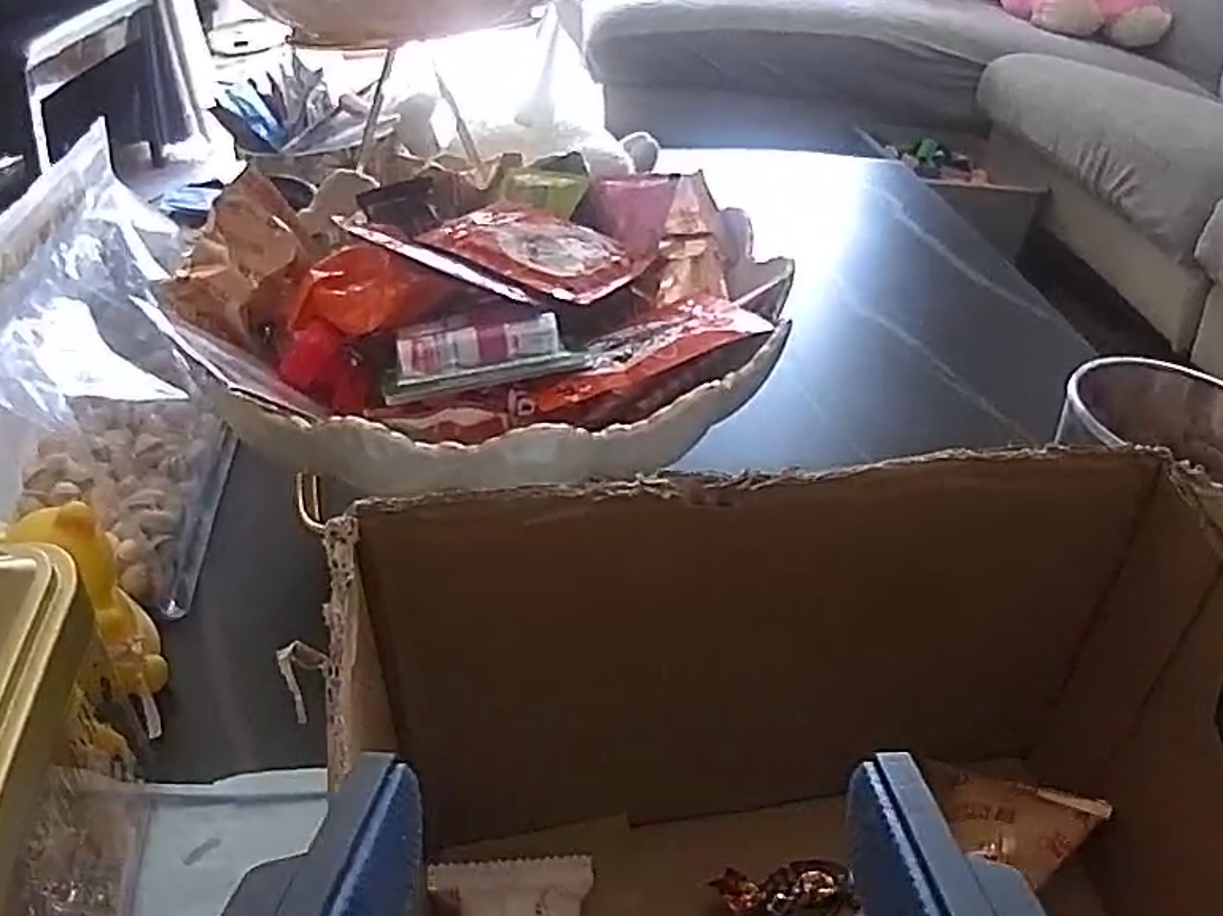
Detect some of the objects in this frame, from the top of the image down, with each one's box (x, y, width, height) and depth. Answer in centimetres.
red snack packet: [420, 202, 232, 103], 43.8 cm
red snack packet: [286, 240, 170, 100], 39.8 cm
red snack packet: [493, 299, 280, 126], 37.7 cm
red snack packet: [278, 320, 96, 95], 39.1 cm
white snack bowl: [219, 321, 573, 177], 33.1 cm
red snack packet: [364, 399, 148, 46], 38.1 cm
yellow toy figure: [2, 501, 167, 202], 35.4 cm

